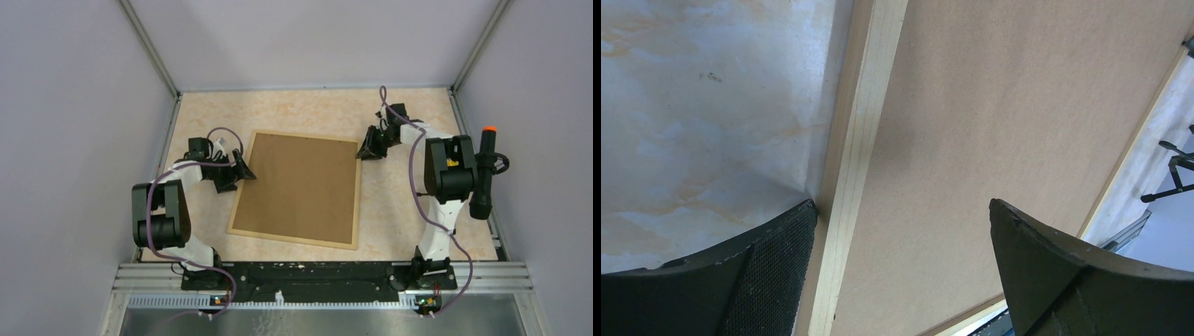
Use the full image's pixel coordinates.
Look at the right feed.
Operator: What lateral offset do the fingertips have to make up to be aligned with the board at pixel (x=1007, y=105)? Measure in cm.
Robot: right: 6.9
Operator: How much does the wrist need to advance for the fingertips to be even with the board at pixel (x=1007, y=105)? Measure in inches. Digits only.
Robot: 3.2
